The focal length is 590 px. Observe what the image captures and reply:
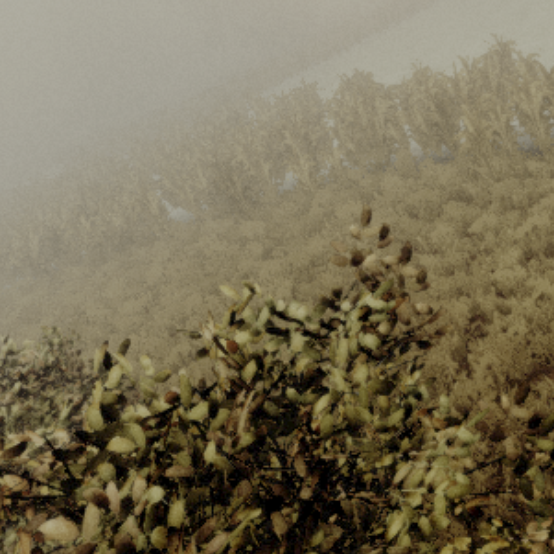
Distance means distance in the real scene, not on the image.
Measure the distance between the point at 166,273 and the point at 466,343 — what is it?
8456 millimetres

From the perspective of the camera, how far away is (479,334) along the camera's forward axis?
7.88 m

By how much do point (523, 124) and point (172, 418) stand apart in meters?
11.6

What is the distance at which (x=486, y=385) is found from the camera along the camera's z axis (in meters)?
6.54

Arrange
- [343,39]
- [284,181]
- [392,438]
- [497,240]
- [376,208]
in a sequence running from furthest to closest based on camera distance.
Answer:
[343,39] > [284,181] > [376,208] > [497,240] > [392,438]

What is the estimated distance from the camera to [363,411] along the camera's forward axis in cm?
322

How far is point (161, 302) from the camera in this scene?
534 inches

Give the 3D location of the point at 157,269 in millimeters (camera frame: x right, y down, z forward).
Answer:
(-2870, -318, 15231)

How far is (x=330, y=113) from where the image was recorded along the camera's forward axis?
59.0ft

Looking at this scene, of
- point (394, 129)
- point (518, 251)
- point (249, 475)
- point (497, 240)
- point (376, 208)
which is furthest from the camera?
point (394, 129)

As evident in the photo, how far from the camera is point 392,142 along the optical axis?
15.9m

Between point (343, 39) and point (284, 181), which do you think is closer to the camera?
point (284, 181)

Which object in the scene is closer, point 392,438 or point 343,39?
point 392,438

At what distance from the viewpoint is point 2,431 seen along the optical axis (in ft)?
24.8

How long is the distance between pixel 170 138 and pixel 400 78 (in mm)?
12343

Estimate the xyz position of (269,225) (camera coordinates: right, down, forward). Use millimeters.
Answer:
(-119, -1321, 14202)

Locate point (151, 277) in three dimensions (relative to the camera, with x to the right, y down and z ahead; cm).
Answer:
(-299, -14, 1519)

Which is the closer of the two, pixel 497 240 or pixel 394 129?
pixel 497 240
